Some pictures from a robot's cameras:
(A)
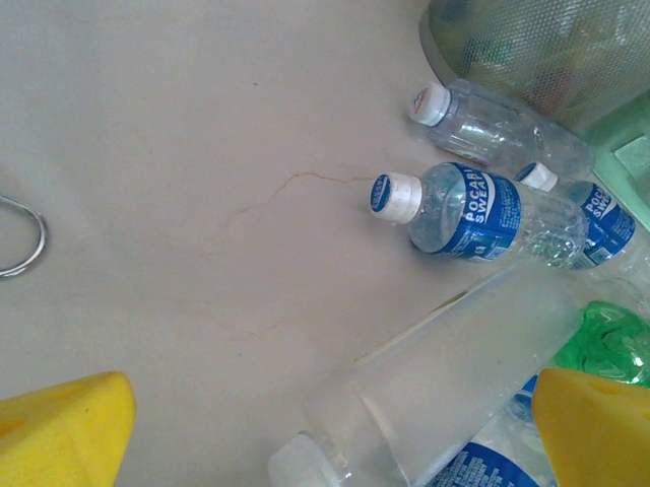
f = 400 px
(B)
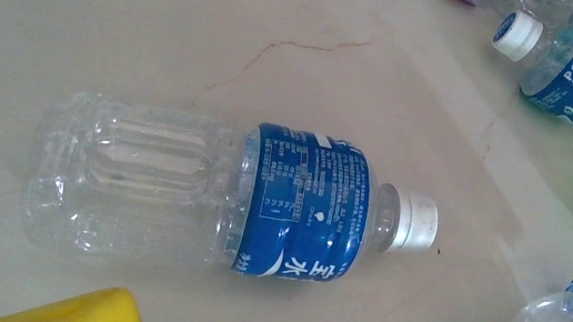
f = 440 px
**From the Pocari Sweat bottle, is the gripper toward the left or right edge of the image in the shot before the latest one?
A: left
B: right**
A

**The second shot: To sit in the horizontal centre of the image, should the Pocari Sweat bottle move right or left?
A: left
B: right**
B

